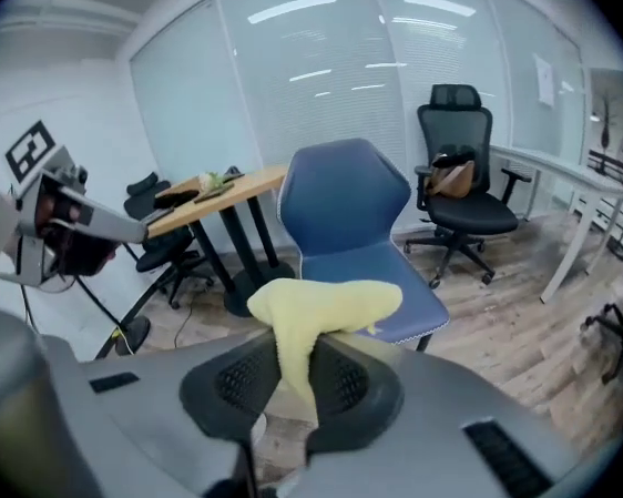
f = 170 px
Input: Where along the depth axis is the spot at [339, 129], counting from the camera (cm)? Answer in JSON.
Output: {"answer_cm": 98.1}
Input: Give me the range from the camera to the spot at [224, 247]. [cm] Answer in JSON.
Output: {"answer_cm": 166.1}
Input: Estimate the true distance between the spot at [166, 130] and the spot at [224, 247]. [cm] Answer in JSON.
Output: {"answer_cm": 128.4}
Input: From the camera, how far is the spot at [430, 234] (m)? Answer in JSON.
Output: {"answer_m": 1.297}
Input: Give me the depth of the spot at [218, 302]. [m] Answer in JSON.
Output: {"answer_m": 1.092}
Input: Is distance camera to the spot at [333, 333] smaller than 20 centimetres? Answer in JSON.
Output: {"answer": true}
